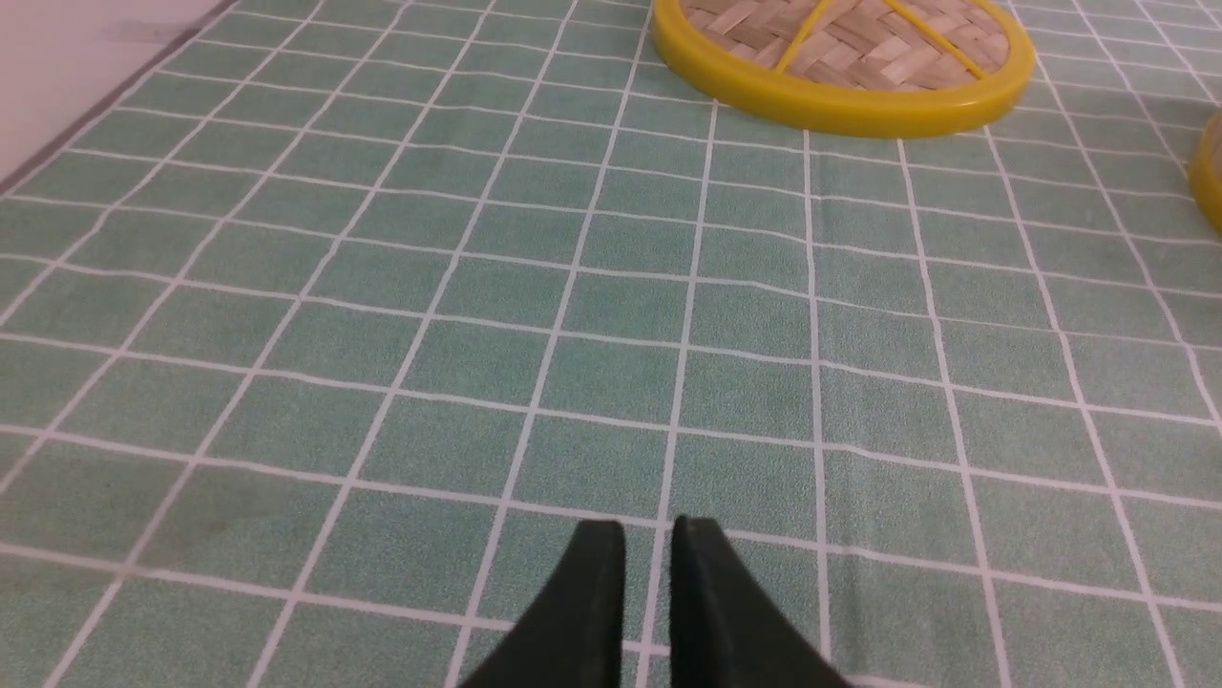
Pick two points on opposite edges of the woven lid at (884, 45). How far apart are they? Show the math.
True size ≈ 17.2 cm
Edges: (717, 45), (1008, 45)
Size in pixels = 1008 - 717 = 291 px
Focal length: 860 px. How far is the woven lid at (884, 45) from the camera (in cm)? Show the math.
Distance = focal length * true size / size in pixels = 860 * 17.2 / 291 = 50.8 cm
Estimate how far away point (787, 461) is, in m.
0.284
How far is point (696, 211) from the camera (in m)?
0.389
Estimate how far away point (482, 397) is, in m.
0.296
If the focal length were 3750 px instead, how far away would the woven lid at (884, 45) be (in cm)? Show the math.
Distance = focal length * true size / size in pixels = 3750 * 17.2 / 291 = 221.6 cm
